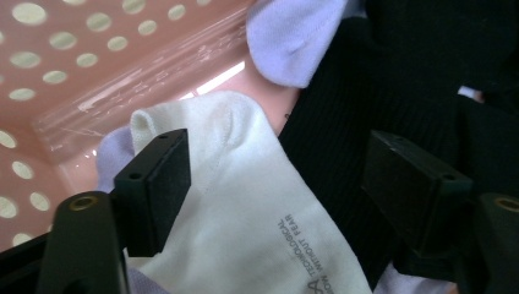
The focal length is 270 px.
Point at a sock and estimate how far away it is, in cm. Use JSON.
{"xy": [293, 26], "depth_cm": 12.6}
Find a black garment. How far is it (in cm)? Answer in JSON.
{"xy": [389, 76], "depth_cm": 11.3}
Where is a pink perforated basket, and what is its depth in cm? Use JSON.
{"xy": [102, 58], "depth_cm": 11.9}
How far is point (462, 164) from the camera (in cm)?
11.9
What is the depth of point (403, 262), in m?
0.114
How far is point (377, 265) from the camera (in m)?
0.117
